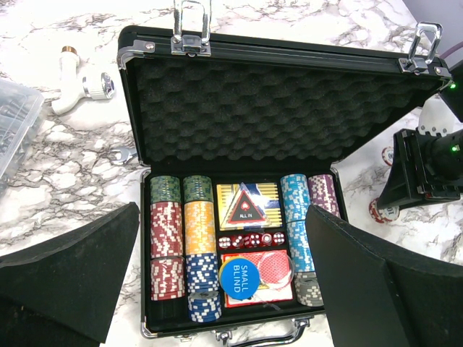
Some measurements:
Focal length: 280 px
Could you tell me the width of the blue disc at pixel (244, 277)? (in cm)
About 5.1 cm
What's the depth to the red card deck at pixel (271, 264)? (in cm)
About 38.1 cm
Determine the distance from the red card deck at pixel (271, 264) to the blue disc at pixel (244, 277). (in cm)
About 4.5 cm
